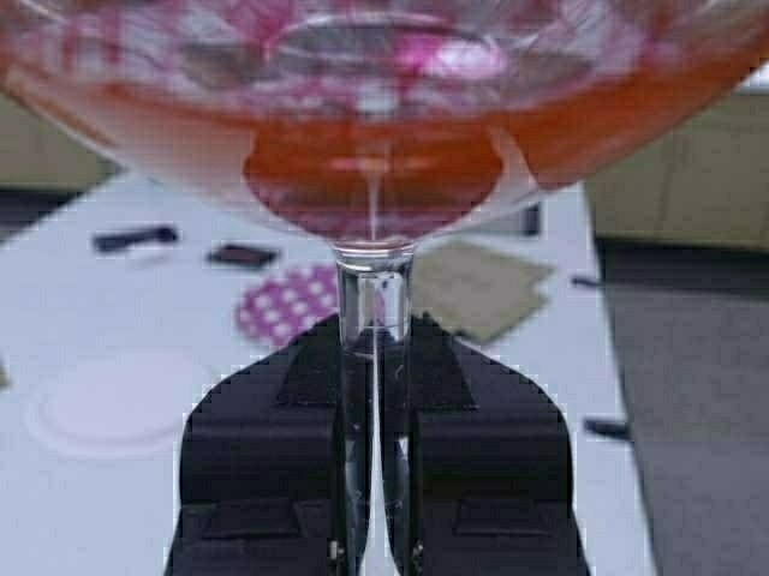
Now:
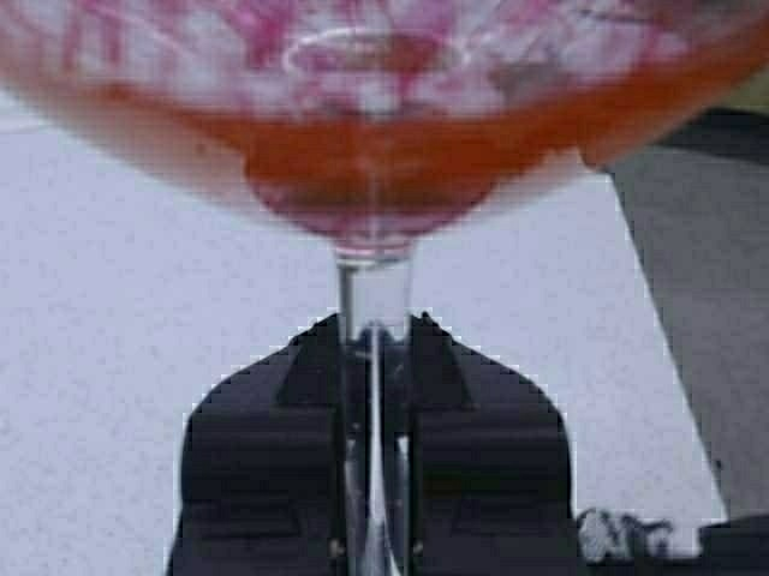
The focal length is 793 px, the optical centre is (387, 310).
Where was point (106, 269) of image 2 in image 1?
out of view
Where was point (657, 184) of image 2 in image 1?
[735, 341]
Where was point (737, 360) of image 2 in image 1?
out of view
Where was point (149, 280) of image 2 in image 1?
out of view
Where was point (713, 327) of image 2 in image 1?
out of view
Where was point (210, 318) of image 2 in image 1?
out of view
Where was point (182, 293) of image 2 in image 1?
out of view
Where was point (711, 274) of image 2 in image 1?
out of view
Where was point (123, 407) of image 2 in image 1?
out of view
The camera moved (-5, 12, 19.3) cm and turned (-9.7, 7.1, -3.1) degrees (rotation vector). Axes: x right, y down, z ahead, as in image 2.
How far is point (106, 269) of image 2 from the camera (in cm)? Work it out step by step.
In image 1: out of view, so can't triangulate
Depth by eye ≈ 42.7 cm
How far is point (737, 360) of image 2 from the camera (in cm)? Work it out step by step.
In image 1: out of view, so can't triangulate
Depth by eye ≈ 196.7 cm
